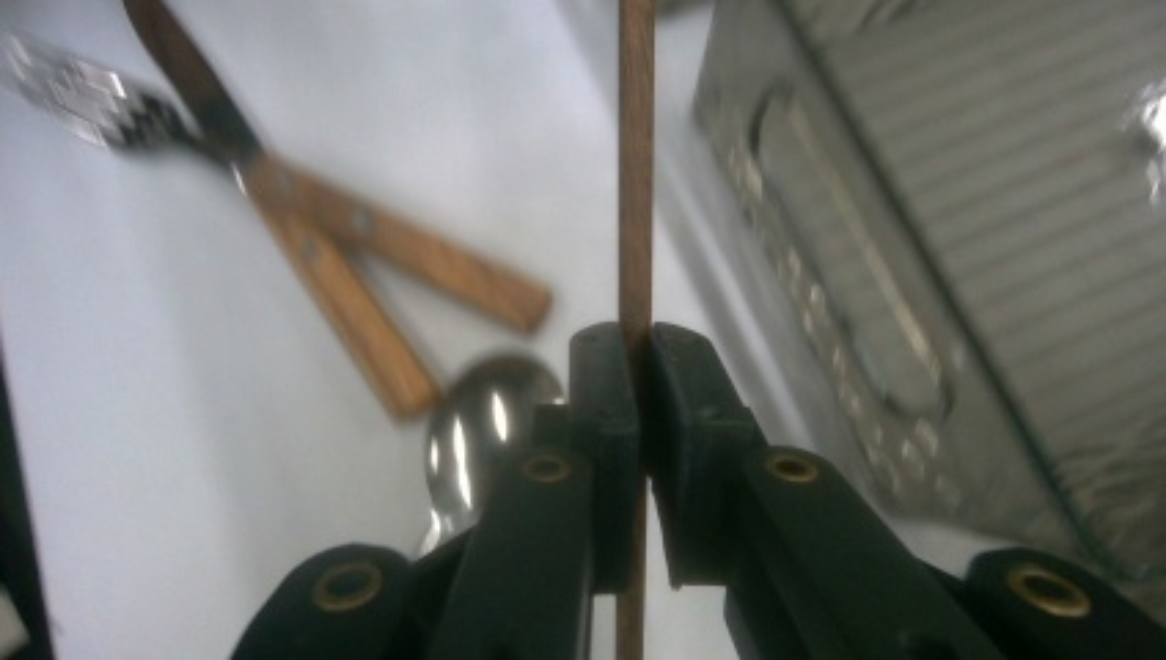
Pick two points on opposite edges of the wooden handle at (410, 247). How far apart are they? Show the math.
Real size ≈ 9.9 cm
Endpoints: (250, 168), (543, 314)
Apparent size = √((543 − 250)² + (314 − 168)²) = 327 px
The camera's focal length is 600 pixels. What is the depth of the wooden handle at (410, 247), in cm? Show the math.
Distance = focal length × real size ÷ apparent size = 600 × 9.9 ÷ 327 = 18.2 cm
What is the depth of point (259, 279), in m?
0.193
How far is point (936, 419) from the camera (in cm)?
12.8
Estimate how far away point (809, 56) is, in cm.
12.0
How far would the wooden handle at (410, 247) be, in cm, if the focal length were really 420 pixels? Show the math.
Distance = focal length × real size ÷ apparent size = 420 × 9.9 ÷ 327 = 12.7 cm
